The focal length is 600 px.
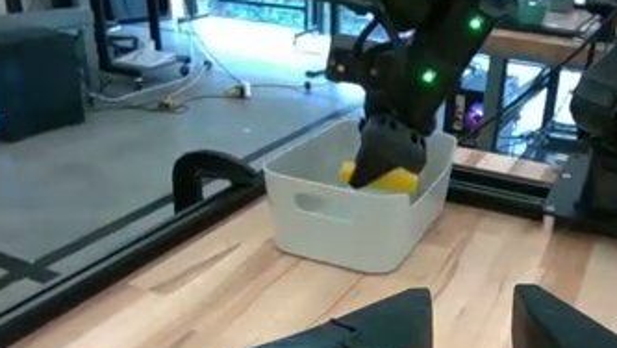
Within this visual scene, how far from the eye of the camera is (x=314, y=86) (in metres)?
4.475

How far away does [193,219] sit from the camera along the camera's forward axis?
611 millimetres

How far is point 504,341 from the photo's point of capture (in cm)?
43.8

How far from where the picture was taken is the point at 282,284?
0.524 meters

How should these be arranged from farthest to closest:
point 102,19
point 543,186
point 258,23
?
point 258,23
point 102,19
point 543,186

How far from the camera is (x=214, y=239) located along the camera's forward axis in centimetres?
59.7

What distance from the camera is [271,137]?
348.6 cm

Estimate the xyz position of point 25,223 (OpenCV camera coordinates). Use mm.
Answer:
(-1079, 197, 2536)

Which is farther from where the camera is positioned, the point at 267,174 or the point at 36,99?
the point at 36,99

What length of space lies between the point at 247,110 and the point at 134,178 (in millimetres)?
1183

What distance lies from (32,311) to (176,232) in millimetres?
151

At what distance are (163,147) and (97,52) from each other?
4.035 feet

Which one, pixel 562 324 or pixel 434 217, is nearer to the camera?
pixel 562 324

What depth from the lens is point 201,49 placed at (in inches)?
197.86

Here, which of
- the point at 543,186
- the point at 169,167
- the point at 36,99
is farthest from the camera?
the point at 36,99

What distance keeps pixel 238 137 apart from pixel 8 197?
45.81 inches

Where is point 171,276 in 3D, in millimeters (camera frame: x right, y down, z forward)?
(-114, 89, 537)

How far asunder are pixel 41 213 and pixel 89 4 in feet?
6.119

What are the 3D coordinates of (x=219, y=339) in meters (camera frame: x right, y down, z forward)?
(-0.064, 0.123, 0.454)

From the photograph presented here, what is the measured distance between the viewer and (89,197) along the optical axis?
108.48 inches

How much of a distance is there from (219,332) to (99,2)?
399.8cm

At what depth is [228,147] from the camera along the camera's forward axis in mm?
3327

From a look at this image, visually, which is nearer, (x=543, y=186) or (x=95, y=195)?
(x=543, y=186)
